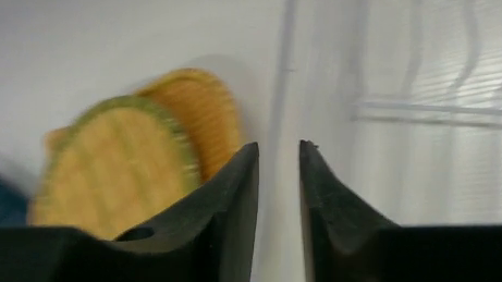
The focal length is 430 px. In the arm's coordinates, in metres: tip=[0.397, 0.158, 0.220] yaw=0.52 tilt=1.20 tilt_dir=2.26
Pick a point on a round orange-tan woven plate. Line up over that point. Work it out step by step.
Round orange-tan woven plate: pixel (123, 163)
Spot straight below the gripper: (395, 189)
Error right in the picture ≈ -0.207 m
Error up in the picture ≈ 0.025 m
Picture right, in the arm's axes = (cos(yaw), sin(yaw)) = (cos(0.52), sin(0.52)) = (0.868, 0.497)
Picture up, in the arm's axes = (-sin(yaw), cos(yaw)) = (-0.497, 0.868)
Move = error right × picture right + error up × picture up = -0.207 × (0.868, 0.497) + 0.025 × (-0.497, 0.868) = (-0.192, -0.081) m
Goal = tip + move = (0.397, 0.158) + (-0.192, -0.081) = (0.205, 0.077) m
Length of the move = √((-0.192)² + (-0.081)²) = 0.208 m
Lined up before the move (within 0.02 m)? 0.208 ≥ 0.02, so no
